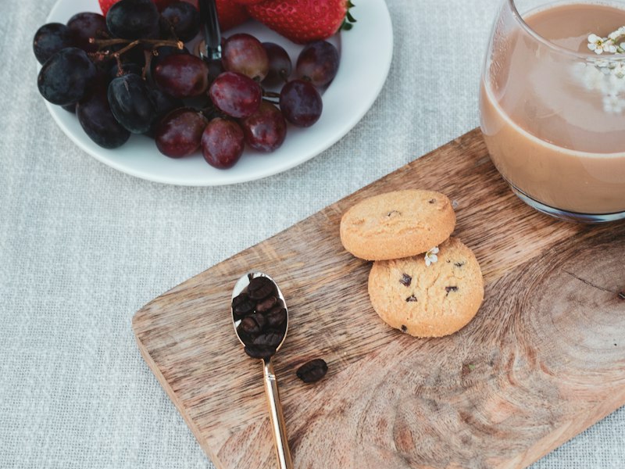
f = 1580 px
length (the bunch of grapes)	0.127 m
